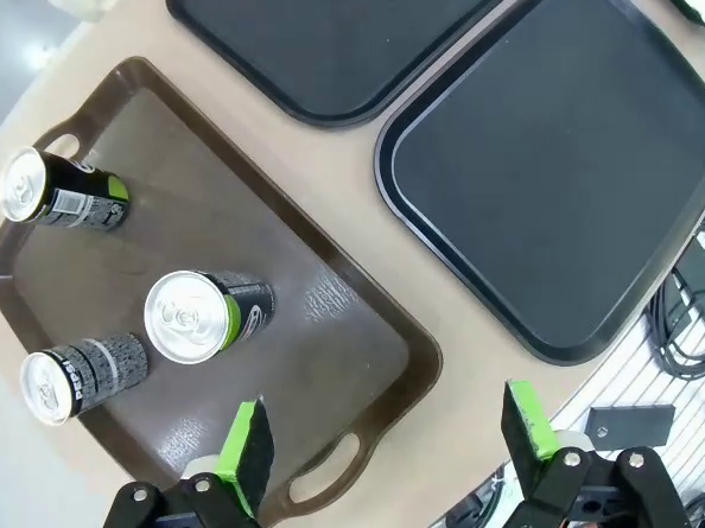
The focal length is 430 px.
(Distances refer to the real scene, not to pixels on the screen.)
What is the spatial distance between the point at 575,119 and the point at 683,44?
0.200 metres

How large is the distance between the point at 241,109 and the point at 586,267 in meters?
0.323

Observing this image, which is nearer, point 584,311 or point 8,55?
point 584,311

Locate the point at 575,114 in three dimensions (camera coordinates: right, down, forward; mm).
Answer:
(196, -132, 329)

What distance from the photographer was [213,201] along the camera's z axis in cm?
34.1

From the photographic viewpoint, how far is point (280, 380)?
0.342 m

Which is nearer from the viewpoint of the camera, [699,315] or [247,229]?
[247,229]

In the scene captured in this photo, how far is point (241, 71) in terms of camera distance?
0.335 m

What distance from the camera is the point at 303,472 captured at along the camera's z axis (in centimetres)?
34.1

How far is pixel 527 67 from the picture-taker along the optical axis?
0.330m

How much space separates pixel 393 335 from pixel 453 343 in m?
0.051

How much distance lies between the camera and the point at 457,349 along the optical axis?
339 mm

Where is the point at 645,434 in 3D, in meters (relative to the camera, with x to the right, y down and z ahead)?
(0.407, 0.235, 0.466)

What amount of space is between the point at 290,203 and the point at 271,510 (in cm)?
26.7

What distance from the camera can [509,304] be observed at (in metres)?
0.334

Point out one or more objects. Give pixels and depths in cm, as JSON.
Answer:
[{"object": "cans", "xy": [203, 318], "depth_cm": 22.4}]

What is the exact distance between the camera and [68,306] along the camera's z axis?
35.0 centimetres

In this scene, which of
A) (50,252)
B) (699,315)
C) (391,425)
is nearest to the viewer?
(391,425)
